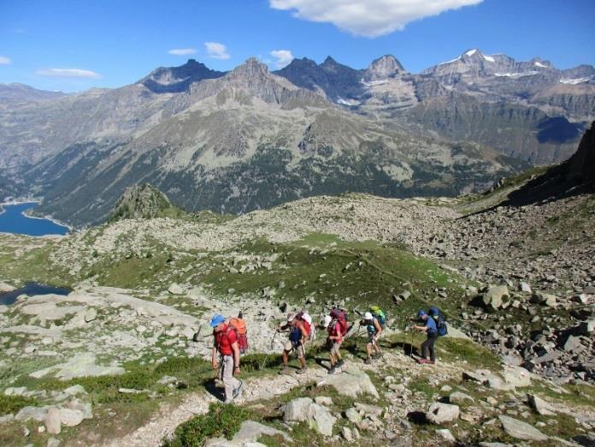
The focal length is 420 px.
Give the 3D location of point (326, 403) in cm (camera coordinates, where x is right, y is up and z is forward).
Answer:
(115, -702, 1623)

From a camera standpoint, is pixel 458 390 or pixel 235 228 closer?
pixel 458 390

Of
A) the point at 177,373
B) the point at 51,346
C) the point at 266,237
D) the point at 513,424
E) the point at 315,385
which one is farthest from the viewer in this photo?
the point at 266,237

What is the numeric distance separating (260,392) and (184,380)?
3.90m

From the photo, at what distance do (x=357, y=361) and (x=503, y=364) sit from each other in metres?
8.76

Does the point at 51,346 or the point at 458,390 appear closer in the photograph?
the point at 458,390

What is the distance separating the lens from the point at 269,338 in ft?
102

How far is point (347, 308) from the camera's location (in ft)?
121

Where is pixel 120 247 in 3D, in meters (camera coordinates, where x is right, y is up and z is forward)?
(-31.73, -4.21, 74.44)

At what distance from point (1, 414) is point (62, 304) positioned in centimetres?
2374

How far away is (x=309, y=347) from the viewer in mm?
24406

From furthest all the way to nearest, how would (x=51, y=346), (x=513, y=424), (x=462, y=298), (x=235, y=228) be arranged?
(x=235, y=228), (x=462, y=298), (x=51, y=346), (x=513, y=424)

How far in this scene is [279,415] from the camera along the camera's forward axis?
49.9ft

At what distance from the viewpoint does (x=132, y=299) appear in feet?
131

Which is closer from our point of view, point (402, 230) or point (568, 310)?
point (568, 310)

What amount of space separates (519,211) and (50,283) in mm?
75403

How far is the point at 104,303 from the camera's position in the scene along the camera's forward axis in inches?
1455

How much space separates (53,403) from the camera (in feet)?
52.6

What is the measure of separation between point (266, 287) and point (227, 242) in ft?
75.3

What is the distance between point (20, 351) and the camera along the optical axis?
26.5 metres

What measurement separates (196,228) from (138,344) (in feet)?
169

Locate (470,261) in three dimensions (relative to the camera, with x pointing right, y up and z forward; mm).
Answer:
(19149, -4208, 46031)

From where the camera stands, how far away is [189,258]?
60969mm
